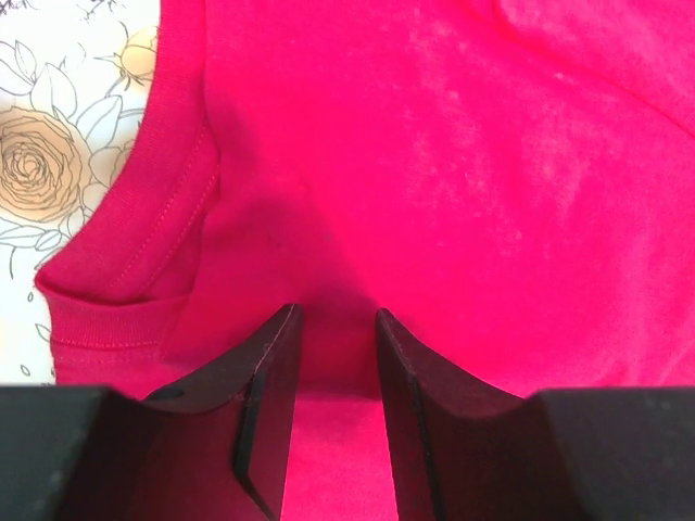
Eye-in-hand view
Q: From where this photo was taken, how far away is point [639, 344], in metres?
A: The depth is 0.157m.
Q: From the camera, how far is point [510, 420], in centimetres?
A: About 3.9cm.
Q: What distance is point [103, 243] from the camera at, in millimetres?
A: About 144mm from the camera.
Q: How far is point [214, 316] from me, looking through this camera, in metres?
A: 0.149m.
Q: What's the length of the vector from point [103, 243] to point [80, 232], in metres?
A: Close to 0.008m.
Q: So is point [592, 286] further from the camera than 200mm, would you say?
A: no
